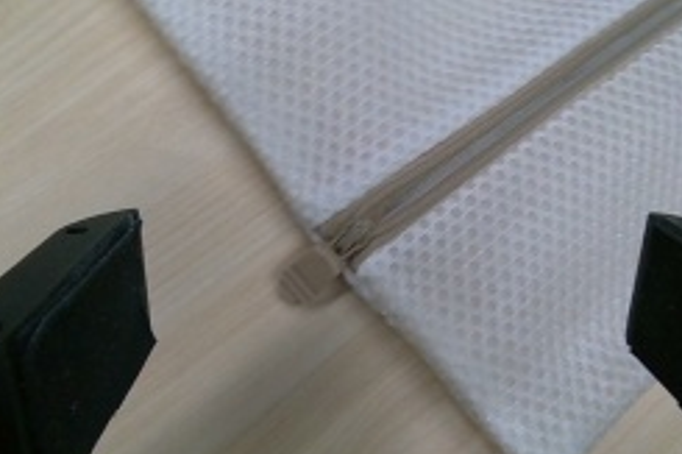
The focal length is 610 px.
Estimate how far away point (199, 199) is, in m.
0.158
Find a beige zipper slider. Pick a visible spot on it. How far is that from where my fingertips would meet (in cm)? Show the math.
Where the fingertips would meet: pixel (399, 282), depth ≈ 11.4 cm
Beige zipper slider: pixel (310, 277), depth ≈ 15.8 cm
Ahead = object depth − fingertip depth = 15.8 − 11.4 = 4.4 cm
Right of the fingertips ≈ -1.9 cm
Down from the fingertips ≈ 0.1 cm
Straight-line distance = √(ahead² + right² + down²) = √(4.4² + (-1.9)² + 0.1²) = 4.8 cm
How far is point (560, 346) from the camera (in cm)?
16.4
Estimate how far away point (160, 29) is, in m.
0.166
